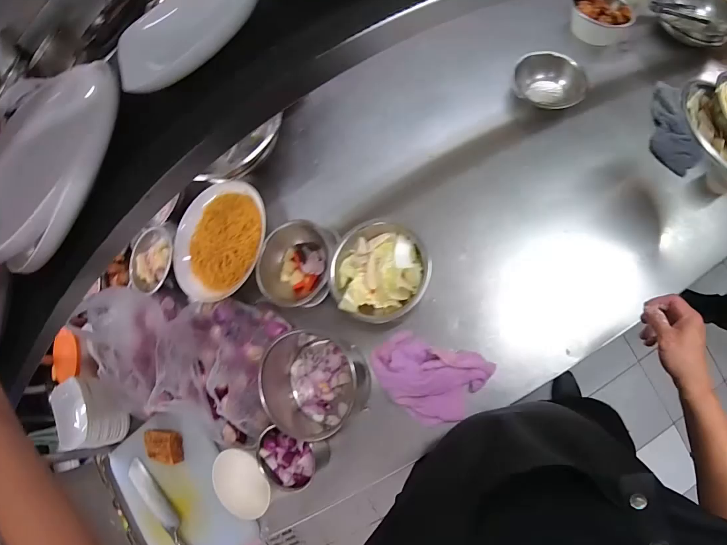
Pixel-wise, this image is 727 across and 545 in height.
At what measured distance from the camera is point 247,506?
0.650 metres

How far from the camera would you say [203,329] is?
0.800 meters

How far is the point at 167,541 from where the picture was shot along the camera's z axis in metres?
0.748

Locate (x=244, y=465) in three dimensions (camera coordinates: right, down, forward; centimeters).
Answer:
(-23.8, 33.2, 66.3)

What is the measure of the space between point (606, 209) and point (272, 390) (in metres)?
0.726

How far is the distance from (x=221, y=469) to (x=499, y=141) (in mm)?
832

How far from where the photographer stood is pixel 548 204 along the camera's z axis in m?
0.703

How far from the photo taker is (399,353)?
672 millimetres

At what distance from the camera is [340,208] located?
32.63 inches

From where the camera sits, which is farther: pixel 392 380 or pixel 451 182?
pixel 451 182

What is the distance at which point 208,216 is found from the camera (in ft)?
2.794

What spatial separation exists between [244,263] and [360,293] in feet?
0.888

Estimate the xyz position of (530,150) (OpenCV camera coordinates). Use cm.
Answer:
(31.4, -25.0, 73.1)

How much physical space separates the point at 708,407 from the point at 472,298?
43.6cm

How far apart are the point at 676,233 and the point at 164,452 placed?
1.169m

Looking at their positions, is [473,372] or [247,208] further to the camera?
[247,208]

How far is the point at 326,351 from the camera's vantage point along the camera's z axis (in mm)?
748

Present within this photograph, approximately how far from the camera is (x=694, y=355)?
365 mm

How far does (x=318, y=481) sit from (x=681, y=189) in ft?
3.115

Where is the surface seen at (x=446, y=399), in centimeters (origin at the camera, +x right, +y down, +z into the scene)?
(13.5, 21.3, 64.8)

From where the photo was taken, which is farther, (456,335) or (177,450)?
(177,450)
